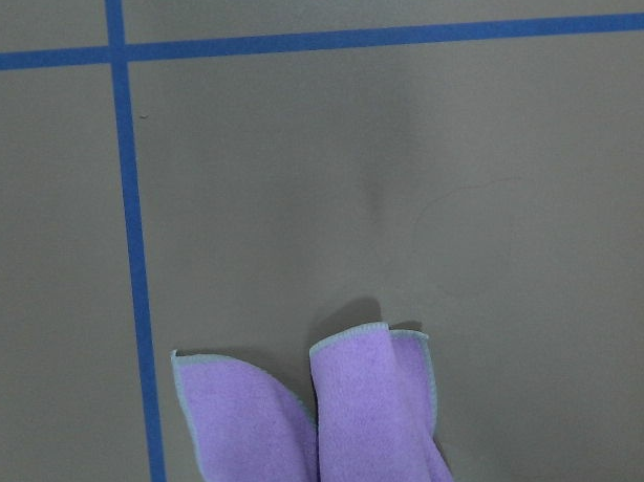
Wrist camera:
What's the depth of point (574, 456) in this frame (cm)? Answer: 31.7 cm
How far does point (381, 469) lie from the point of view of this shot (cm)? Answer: 25.6 cm
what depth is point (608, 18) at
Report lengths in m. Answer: 0.285 m
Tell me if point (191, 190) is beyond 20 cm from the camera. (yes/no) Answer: Yes
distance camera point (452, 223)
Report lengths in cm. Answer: 30.0 cm
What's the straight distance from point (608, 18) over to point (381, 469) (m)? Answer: 0.291 m
